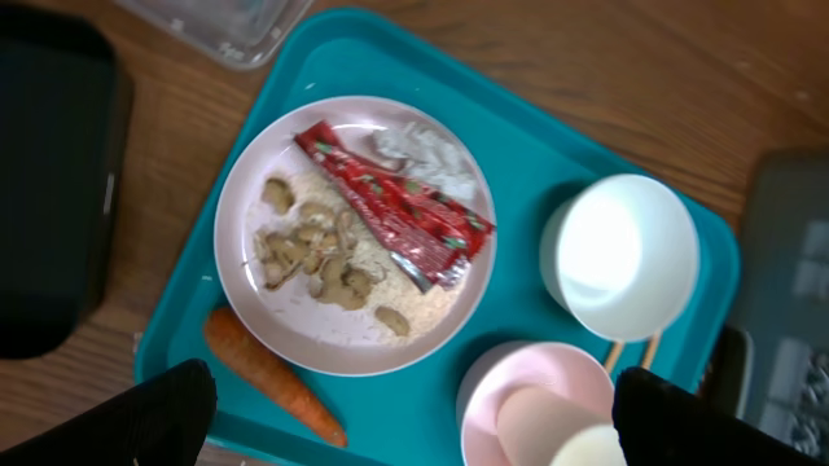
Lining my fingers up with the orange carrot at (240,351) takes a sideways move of 107 mm to the left.
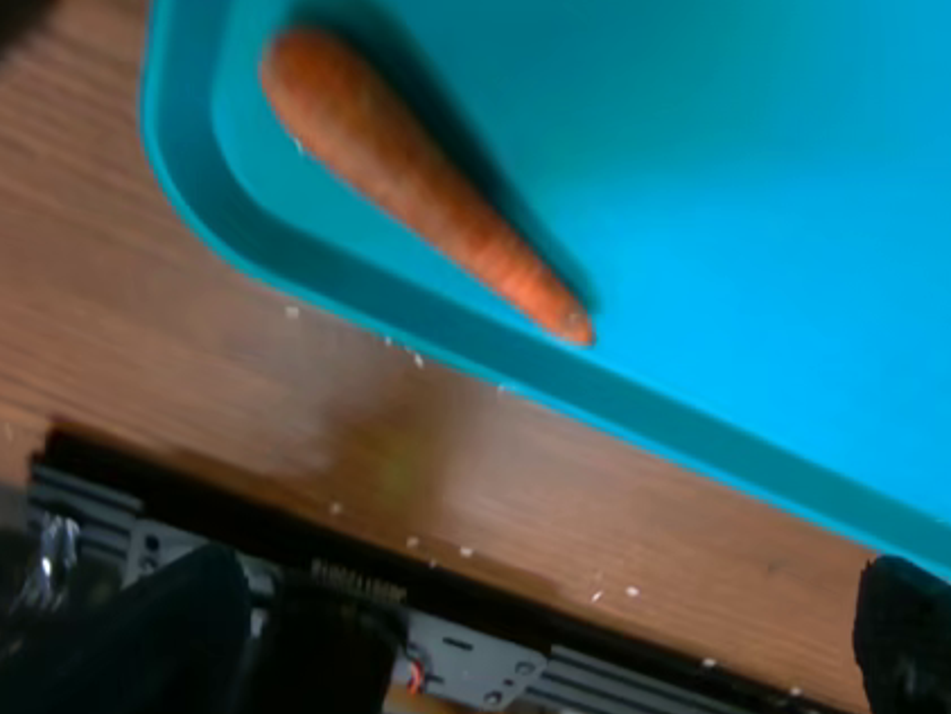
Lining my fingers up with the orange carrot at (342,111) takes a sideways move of 53 mm to the left.
